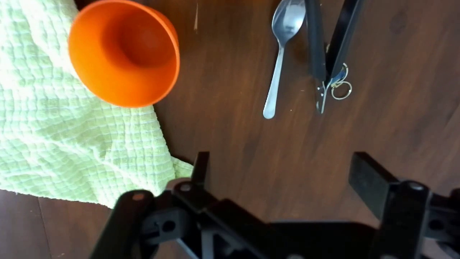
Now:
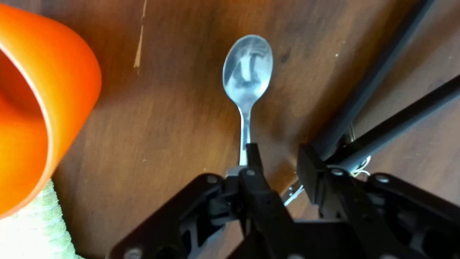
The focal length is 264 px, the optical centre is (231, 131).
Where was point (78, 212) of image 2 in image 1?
[167, 126]
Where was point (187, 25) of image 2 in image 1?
out of view
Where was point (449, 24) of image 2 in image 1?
out of view
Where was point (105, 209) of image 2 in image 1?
[183, 123]
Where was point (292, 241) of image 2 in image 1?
on the gripper
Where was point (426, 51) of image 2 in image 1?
out of view
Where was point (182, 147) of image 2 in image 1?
[226, 78]
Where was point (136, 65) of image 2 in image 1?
[195, 28]
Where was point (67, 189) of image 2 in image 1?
[160, 111]
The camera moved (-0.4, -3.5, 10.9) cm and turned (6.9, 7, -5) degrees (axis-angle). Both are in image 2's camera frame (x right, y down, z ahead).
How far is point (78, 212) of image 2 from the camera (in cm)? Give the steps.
In image 1: (167, 126)
Lens distortion: small
With the camera's turn undone = (167, 126) rotated by (-6.9, -7, 5) degrees = (131, 151)
Disparity in y = 151 - 212 = -61 px
Pixels from centre = 151 - 131 = 20 px
Depth = (focal length × move down - pixels from centre × move ahead) / disparity = (264 × (-3.5) - 20 × 10.9) / (-61) = (-924 - 218) / (-61) = -1142 / (-61) = 18.7 cm
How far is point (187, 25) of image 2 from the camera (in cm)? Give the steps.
In image 1: out of view, so can't triangulate
Estimated depth ≈ 15.0 cm
